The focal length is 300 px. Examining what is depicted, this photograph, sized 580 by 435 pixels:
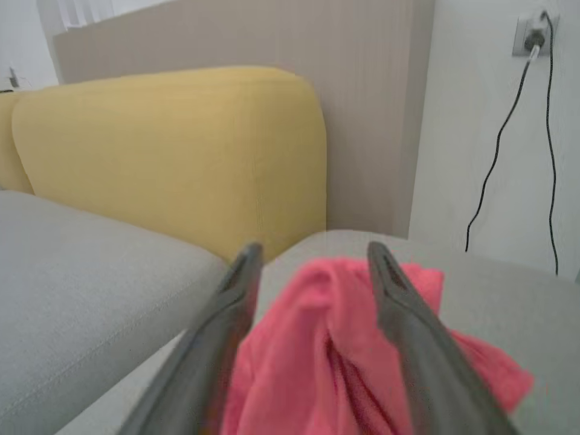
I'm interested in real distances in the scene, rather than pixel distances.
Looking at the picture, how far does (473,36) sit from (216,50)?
686 millimetres

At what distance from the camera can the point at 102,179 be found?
0.841 metres

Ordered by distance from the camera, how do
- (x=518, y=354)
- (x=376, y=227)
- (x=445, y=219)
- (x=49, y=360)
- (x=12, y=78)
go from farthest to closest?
1. (x=12, y=78)
2. (x=445, y=219)
3. (x=376, y=227)
4. (x=49, y=360)
5. (x=518, y=354)

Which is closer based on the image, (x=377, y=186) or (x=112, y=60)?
(x=377, y=186)

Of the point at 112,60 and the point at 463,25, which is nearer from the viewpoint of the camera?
the point at 463,25

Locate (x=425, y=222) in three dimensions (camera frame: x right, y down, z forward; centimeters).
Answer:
(44.3, 1.5, 93.4)

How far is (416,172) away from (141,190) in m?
0.774

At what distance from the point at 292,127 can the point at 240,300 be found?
22.39 inches

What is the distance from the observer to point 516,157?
0.736 meters

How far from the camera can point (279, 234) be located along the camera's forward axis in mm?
643

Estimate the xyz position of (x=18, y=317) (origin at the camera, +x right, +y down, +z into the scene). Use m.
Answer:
(-0.387, 0.142, 0.428)

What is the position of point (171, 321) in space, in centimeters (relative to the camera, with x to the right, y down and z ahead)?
(-19.4, 17.2, 49.1)

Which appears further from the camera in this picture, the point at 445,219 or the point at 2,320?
the point at 445,219

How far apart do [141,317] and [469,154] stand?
0.878m

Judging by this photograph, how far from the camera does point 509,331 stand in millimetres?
319

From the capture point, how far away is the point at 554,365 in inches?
10.79

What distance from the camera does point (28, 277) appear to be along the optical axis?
52.4cm

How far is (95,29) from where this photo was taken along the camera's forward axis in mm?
1133

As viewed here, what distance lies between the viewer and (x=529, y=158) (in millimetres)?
721

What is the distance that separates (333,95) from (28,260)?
0.732m

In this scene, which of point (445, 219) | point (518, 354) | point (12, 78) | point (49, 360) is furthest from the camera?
point (12, 78)

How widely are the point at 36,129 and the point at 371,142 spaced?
104.3 cm

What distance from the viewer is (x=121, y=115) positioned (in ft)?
2.342
